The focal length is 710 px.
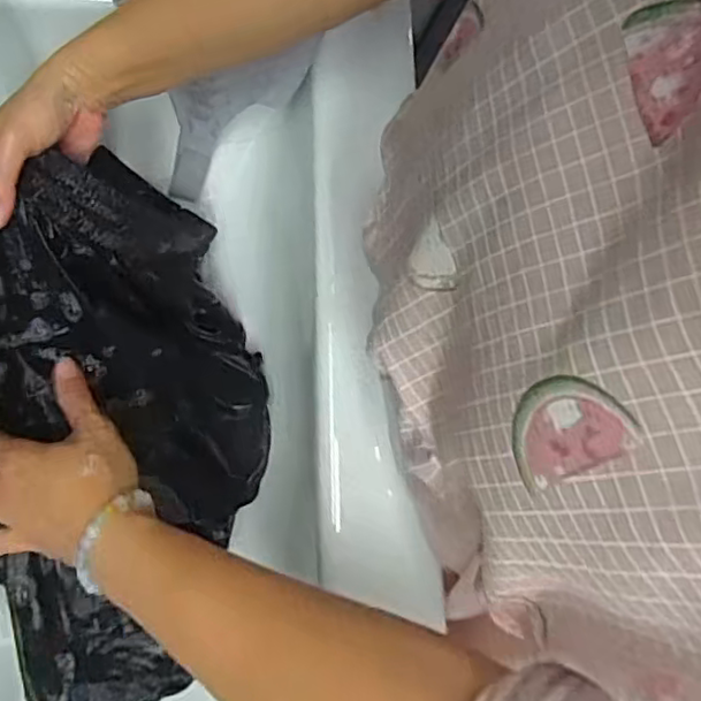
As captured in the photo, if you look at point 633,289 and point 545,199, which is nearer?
point 633,289

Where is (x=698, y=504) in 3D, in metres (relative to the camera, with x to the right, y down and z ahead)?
(0.078, 0.033, 0.196)

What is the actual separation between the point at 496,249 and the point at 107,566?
253 mm

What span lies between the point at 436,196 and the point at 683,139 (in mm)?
86

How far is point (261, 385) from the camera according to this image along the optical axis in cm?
51.5

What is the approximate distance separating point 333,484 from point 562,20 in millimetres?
329

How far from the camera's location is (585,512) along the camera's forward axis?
0.222m

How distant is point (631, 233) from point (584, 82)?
0.154 feet

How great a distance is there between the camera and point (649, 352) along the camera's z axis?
0.646 ft

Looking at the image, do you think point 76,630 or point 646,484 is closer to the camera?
point 646,484

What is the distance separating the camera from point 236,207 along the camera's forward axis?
1.869 ft

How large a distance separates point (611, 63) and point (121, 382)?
358 mm

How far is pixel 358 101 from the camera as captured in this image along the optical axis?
49.7 centimetres

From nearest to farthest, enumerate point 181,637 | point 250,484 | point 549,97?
1. point 549,97
2. point 181,637
3. point 250,484

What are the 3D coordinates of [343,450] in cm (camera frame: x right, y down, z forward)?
(-0.9, 5.9, 47.3)

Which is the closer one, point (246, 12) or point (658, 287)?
point (658, 287)

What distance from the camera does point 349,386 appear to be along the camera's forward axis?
0.485 meters

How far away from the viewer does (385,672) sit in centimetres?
32.9

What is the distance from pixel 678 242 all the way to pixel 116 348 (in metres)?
0.344

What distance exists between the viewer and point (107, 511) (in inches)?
14.49

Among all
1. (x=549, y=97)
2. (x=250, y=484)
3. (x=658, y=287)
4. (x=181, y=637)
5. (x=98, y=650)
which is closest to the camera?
(x=658, y=287)

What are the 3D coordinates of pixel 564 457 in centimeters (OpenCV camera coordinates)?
(5.6, 2.7, 22.2)

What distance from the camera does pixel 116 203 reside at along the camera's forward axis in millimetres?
423
